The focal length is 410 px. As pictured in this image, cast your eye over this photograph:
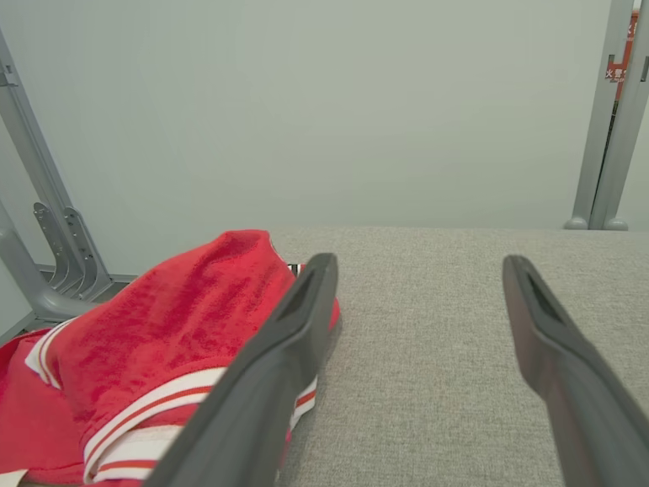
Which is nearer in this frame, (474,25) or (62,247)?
(474,25)

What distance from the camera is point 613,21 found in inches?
19.36

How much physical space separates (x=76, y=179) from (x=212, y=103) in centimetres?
34.2

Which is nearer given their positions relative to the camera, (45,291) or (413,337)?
(413,337)

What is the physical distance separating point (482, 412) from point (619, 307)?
0.455ft

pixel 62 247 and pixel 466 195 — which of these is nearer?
pixel 466 195

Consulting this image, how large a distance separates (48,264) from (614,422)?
112.5 centimetres

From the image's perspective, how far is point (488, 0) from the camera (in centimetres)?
52.8

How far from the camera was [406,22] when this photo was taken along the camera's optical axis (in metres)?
0.573

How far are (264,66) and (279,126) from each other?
0.303 feet

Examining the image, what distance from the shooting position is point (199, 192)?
81.5 centimetres

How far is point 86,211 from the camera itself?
0.909 m

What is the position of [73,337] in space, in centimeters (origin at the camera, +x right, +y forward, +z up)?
(-12.4, 23.1, -4.7)

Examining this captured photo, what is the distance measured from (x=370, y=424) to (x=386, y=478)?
1.22 inches

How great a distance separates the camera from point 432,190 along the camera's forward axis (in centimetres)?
68.5

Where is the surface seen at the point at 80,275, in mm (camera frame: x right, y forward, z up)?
(-515, 986, -68)

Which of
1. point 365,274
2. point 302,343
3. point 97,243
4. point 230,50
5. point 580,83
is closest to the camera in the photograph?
point 302,343

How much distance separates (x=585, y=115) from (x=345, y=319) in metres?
0.518

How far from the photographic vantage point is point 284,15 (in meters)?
0.618

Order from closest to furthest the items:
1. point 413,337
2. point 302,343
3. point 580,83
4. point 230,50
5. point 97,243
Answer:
point 302,343 → point 413,337 → point 580,83 → point 230,50 → point 97,243

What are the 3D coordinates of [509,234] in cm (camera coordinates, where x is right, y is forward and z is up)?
(18.1, 38.1, 0.9)

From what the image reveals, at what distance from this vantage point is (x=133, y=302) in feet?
0.767

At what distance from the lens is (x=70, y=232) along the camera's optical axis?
94.3cm
